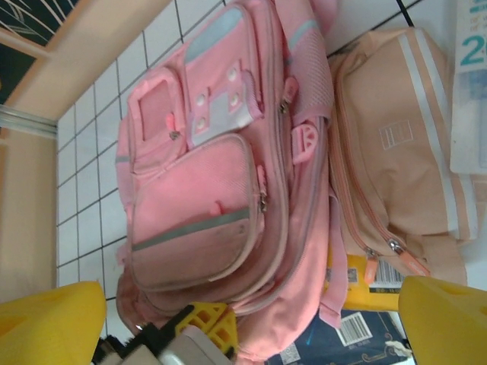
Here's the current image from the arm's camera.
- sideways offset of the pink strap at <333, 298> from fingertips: 7.9 cm right
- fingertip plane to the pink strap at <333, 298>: 12.8 cm
